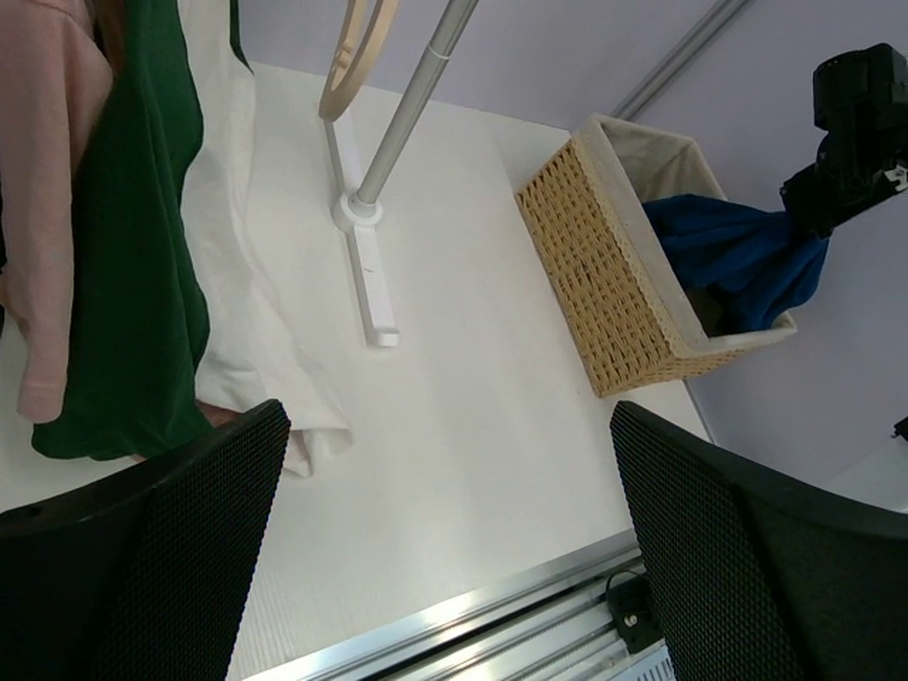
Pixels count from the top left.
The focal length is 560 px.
Relative to where the hand is now, is the pink garment @ column 54, row 71 left or right? Use a full sentence.
=> From the hand's current position, the pink garment @ column 54, row 71 is to the left.
